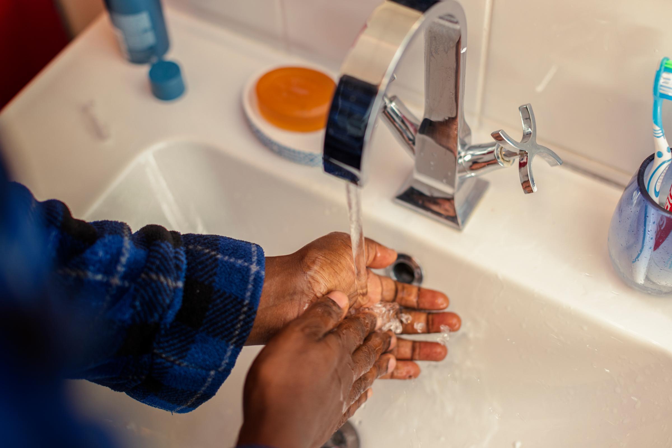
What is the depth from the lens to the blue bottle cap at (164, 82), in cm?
70.1
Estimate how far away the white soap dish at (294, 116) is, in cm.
65.2
